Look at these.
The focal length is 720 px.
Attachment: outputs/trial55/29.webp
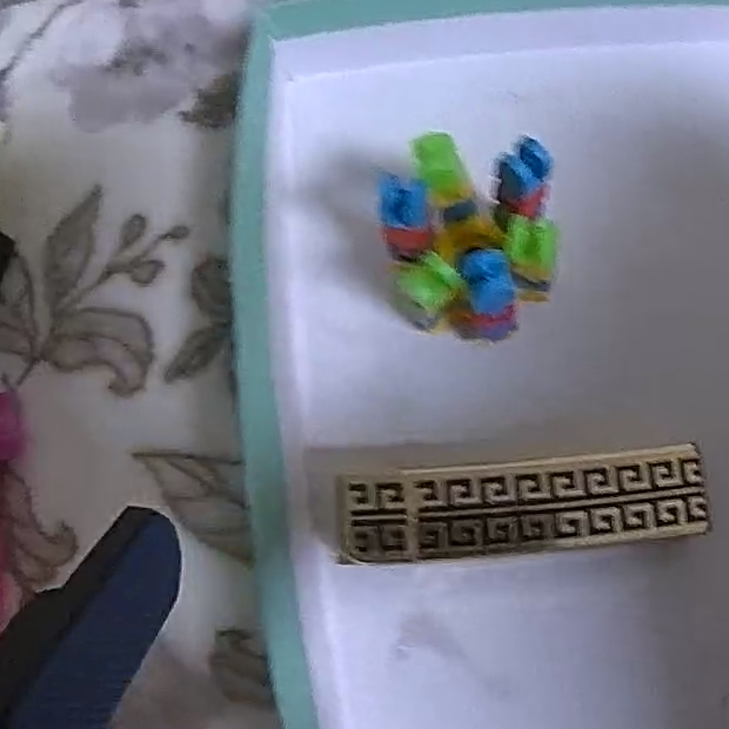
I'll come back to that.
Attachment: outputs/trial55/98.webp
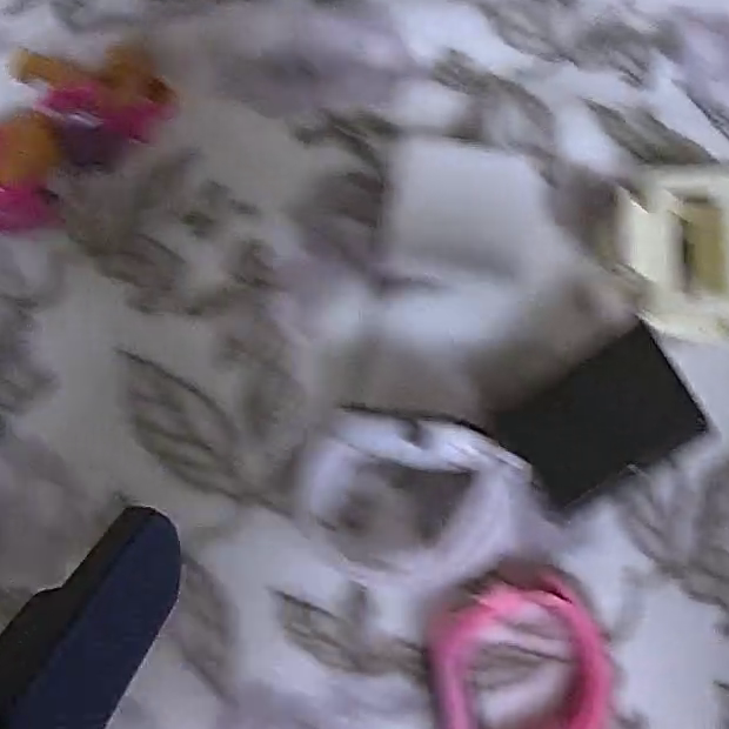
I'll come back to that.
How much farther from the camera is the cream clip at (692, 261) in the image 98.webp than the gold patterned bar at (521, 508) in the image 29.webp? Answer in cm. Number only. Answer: 7.4
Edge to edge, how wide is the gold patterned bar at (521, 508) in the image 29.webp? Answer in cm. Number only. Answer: 1.9
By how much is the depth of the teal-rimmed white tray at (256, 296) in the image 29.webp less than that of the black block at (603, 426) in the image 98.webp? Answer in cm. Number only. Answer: 4.0
